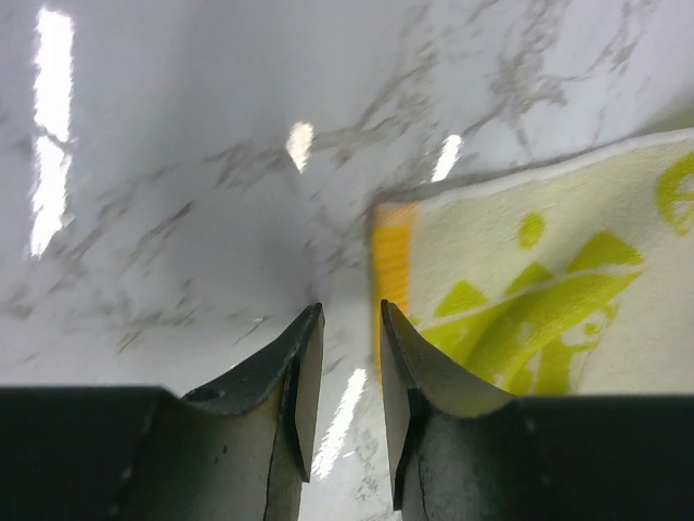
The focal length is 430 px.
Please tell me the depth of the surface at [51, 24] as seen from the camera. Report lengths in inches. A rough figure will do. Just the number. 4
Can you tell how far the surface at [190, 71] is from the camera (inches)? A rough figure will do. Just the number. 4
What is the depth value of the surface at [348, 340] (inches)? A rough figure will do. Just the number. 6
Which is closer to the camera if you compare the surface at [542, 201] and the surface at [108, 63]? surface at [108, 63]
